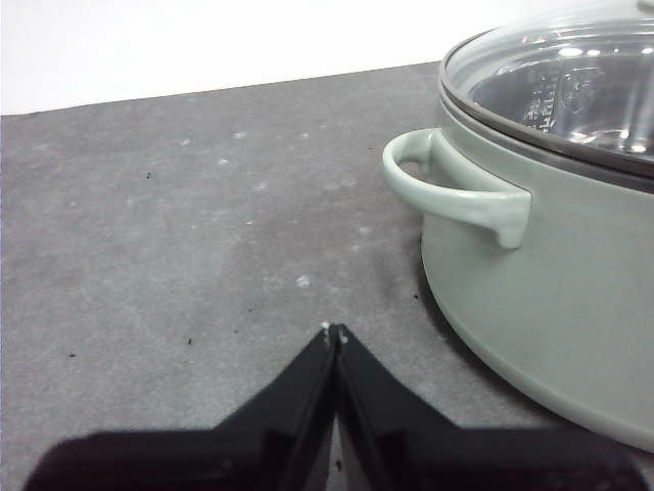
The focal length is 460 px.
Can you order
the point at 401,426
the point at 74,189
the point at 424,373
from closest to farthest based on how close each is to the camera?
the point at 401,426 → the point at 424,373 → the point at 74,189

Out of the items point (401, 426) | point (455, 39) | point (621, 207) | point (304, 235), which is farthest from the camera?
point (455, 39)

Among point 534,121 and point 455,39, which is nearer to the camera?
point 534,121

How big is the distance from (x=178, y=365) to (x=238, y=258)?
103 millimetres

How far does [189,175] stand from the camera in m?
0.477

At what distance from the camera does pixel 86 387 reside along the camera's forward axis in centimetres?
26.4

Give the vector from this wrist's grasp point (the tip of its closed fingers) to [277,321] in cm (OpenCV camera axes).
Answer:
(-3.6, 2.1, 16.2)

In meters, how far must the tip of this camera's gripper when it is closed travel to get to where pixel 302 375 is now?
0.035

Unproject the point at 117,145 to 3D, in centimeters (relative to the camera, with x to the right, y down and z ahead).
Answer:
(-26.0, -12.0, 55.7)

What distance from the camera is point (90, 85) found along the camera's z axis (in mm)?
683

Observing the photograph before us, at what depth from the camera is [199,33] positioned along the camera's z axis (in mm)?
676

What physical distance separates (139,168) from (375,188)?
0.261 metres

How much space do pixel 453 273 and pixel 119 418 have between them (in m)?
0.190

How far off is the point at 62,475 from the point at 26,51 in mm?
773

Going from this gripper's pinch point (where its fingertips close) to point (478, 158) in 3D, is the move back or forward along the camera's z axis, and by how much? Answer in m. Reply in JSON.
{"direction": "forward", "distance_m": 0.055}

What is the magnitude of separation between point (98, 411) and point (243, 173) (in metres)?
0.277

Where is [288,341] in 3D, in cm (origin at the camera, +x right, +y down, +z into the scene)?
(-2.8, 5.7, 28.0)

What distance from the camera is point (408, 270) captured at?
1.066 ft

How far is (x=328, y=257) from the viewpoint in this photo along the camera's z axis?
346mm

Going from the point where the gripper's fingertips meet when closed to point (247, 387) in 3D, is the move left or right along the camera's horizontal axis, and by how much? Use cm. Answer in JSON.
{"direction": "left", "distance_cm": 4.8}

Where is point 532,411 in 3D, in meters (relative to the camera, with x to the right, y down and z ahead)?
(0.097, 0.081, 0.229)

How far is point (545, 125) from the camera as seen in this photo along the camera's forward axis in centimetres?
31.4

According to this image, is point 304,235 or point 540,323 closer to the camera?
point 540,323

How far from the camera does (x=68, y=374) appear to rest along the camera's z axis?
273 millimetres

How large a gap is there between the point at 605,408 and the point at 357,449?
0.479 ft

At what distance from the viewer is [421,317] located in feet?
0.941

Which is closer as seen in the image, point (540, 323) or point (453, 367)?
point (540, 323)
